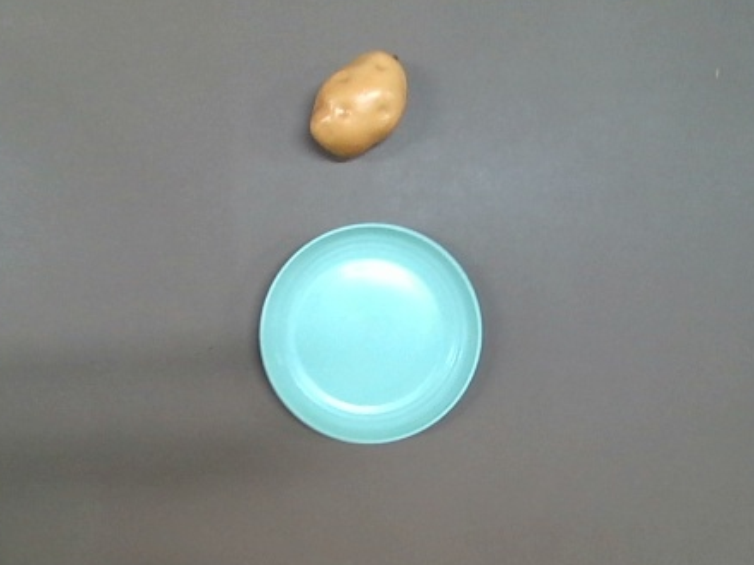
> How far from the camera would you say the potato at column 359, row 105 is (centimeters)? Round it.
53 centimeters
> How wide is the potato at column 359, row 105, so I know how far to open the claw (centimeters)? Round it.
9 centimeters
